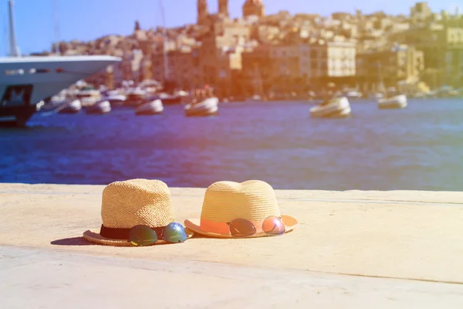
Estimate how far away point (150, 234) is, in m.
4.395
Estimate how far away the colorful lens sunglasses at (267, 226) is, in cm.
452.3
